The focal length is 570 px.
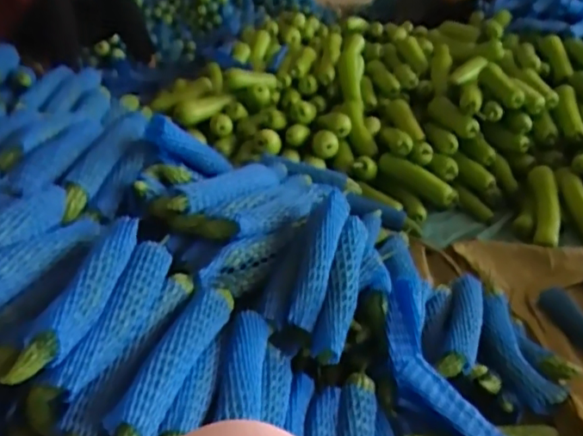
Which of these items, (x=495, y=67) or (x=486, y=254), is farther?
(x=495, y=67)

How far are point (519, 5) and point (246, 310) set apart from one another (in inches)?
69.73

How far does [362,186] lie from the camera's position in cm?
150.6

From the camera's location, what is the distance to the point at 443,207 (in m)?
1.451

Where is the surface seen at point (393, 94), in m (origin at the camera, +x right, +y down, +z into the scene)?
(0.309, -0.378, 1.771)

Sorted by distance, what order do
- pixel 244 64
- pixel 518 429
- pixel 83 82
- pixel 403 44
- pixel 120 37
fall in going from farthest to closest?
1. pixel 120 37
2. pixel 403 44
3. pixel 244 64
4. pixel 83 82
5. pixel 518 429

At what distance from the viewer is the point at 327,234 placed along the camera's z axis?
2.729ft

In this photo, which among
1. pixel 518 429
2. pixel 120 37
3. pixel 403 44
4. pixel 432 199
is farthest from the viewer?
pixel 120 37

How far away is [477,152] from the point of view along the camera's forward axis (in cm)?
156.9

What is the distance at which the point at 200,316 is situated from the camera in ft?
2.333

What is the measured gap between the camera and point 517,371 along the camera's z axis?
2.962 ft

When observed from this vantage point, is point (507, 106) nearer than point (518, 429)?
No

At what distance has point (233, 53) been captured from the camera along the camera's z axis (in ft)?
5.985

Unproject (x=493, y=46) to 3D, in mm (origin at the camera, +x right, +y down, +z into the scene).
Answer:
(579, -490, 1673)

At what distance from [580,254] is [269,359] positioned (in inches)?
33.45

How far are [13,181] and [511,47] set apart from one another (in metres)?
1.491

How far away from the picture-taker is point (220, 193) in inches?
35.61

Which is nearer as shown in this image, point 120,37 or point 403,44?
point 403,44

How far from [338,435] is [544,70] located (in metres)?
1.458

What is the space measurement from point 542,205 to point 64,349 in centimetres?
118.1

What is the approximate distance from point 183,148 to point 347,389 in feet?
1.532

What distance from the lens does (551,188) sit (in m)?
1.388

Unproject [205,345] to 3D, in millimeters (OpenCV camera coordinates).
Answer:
(-107, 159, 707)
